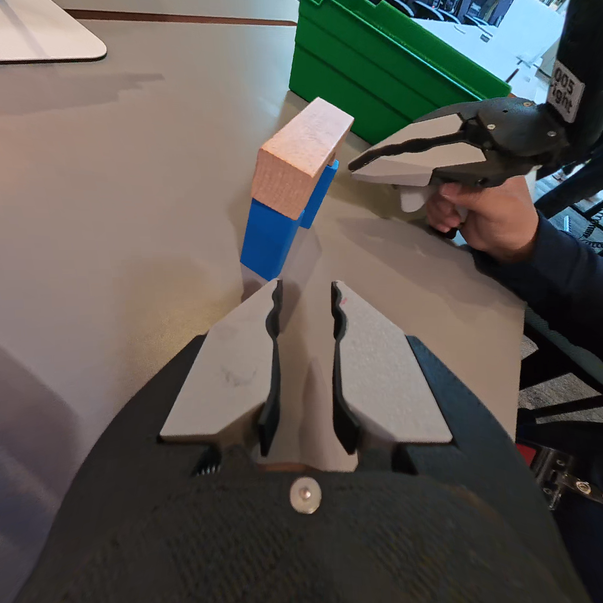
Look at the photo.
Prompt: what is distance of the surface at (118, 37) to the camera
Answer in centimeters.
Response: 31.4 cm

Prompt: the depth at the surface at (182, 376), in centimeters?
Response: 7.9 cm

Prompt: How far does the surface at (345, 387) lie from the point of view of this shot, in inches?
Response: 2.9 in

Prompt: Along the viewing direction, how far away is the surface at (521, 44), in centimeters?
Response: 227.6 cm

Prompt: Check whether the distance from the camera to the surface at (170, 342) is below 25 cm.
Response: yes

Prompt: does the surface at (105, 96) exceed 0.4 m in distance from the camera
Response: no

